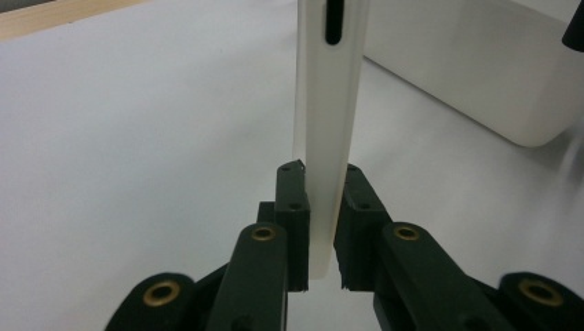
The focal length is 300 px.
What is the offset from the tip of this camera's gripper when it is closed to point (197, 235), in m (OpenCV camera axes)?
(-0.065, 0.033, 0.062)

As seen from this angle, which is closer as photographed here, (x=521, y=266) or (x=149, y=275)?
(x=149, y=275)

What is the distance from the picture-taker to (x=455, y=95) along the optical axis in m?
0.259

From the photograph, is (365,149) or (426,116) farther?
(426,116)

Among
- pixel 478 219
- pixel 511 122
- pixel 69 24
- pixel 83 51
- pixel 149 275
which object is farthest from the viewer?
pixel 69 24

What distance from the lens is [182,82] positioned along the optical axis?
255mm

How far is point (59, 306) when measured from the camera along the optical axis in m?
0.144

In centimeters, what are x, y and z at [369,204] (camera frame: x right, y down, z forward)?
(2.1, 1.0, 8.0)

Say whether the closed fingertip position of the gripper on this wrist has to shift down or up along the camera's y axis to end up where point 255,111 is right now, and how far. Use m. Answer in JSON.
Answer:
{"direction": "up", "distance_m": 0.052}

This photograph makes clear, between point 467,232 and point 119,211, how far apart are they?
0.734ft

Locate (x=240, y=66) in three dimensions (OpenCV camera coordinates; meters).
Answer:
(-0.049, -0.092, 0.279)

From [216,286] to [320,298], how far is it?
0.113 m

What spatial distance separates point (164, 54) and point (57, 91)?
0.091m

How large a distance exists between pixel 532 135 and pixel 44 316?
1.100 ft

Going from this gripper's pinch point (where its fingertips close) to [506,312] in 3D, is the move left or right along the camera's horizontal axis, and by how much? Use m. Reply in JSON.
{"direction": "right", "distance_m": 0.031}

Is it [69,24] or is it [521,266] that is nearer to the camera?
[521,266]

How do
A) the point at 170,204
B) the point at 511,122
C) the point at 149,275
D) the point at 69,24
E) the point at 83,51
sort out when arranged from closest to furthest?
the point at 149,275, the point at 170,204, the point at 511,122, the point at 83,51, the point at 69,24

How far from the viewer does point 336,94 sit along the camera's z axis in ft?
0.209

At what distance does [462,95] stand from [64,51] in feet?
1.132

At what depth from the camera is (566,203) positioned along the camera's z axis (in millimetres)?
225

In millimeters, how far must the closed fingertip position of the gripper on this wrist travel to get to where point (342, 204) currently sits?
28

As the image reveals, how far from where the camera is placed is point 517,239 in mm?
202

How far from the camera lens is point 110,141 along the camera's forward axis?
207 millimetres

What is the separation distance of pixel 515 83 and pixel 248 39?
0.787ft

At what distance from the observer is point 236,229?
18.1cm

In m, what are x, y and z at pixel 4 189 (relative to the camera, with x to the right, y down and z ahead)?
(-0.169, 0.014, 0.175)

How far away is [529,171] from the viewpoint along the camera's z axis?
241 mm
